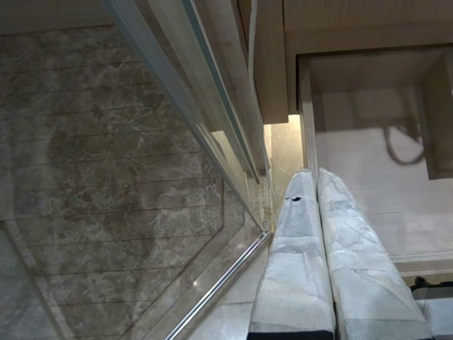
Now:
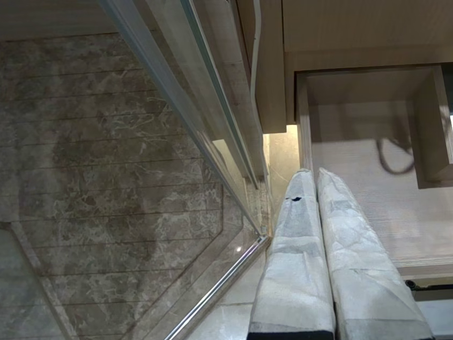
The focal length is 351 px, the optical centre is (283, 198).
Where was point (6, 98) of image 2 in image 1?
[0, 94]
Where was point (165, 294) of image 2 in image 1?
[164, 293]
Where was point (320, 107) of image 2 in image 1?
[324, 95]
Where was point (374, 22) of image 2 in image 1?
out of view
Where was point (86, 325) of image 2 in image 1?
[82, 326]
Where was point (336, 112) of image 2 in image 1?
[340, 100]
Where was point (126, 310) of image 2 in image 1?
[124, 310]
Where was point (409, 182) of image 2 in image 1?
[419, 172]
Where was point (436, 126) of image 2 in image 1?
[447, 112]
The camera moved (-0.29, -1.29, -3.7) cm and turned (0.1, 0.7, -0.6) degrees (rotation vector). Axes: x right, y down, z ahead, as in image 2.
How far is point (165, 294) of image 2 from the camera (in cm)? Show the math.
Same point in image 1: (164, 293)
Lens distortion: small
Corrected for the turn = (164, 293) rotated by (-0.1, -0.7, 0.6) degrees = (158, 293)
Shift in x = 158 - 165 = -7 px, too small to triangulate
Estimated depth ≈ 87.3 cm
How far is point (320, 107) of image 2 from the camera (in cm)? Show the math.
Same point in image 1: (324, 95)
Lens distortion: small
Corrected for the turn = (324, 95) rotated by (-0.1, -0.7, 0.6) degrees = (321, 96)
Shift in y = 96 - 107 = -11 px
Pixels from centre = 96 - 198 = -102 px
Depth = (focal length × move down - pixels from centre × move ahead) / shift = (351 × (-1.29) - (-102) × (-3.7)) / (-11) = (-452.79 - 377.4) / (-11) = -830.19 / (-11) = 75.5 cm
